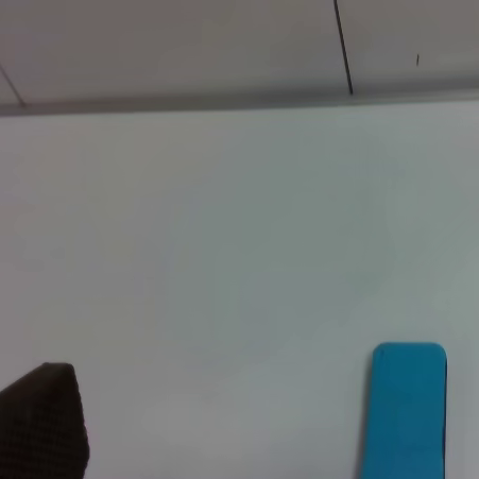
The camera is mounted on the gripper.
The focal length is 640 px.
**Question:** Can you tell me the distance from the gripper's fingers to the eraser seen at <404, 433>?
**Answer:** 12.5 in

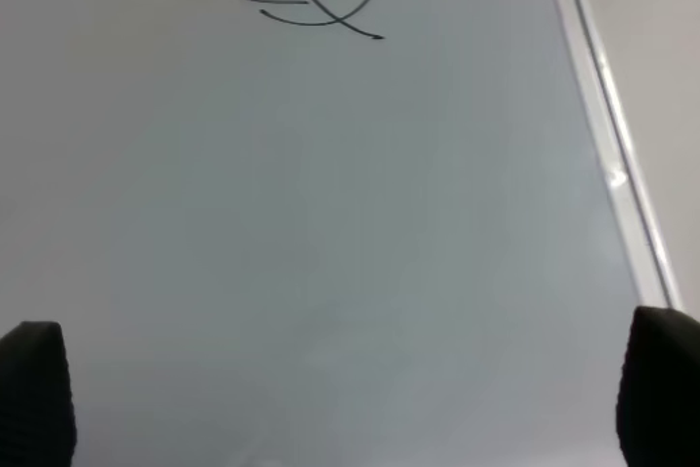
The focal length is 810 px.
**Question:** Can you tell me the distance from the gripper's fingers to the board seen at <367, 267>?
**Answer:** 11.3 in

